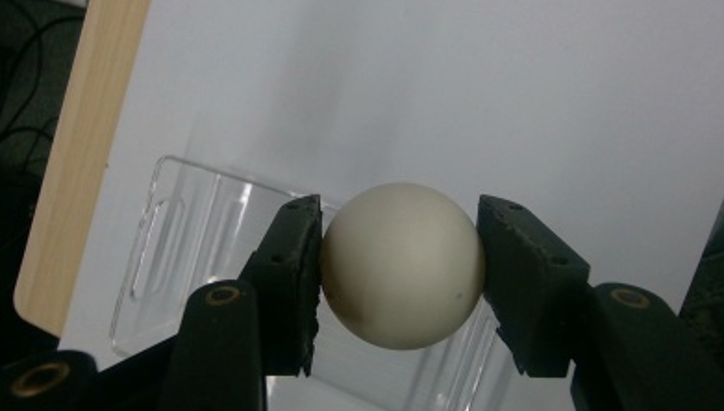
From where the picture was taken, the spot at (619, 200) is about 12 inches away.
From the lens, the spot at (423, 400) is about 13 inches away.
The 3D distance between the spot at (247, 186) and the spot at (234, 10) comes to 6 inches.
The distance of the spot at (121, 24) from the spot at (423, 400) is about 19 inches.
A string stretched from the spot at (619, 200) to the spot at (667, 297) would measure 3 inches.
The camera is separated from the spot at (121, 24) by 17 inches.
